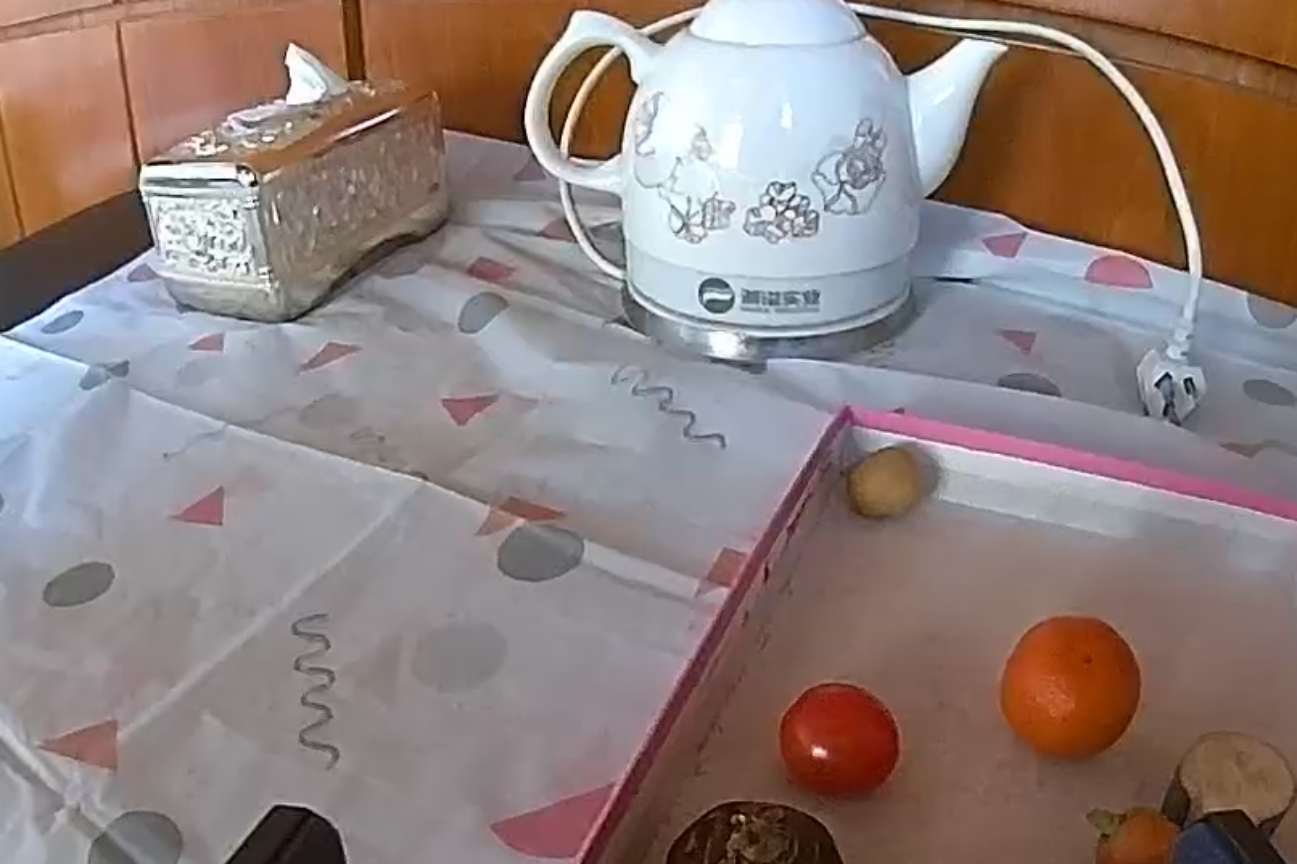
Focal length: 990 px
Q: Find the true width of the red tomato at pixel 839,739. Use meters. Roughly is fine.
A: 0.03 m
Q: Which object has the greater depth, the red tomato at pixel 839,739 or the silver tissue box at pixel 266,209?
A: the silver tissue box
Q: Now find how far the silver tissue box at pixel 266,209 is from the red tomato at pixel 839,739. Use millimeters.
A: 415 mm
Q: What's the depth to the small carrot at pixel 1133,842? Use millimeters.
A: 215 mm
